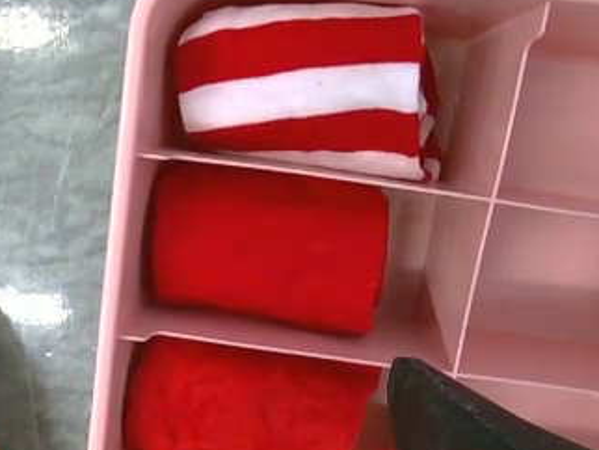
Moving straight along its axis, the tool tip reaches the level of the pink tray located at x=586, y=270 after 11.3 centimetres.
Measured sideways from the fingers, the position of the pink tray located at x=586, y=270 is 16.1 centimetres right.
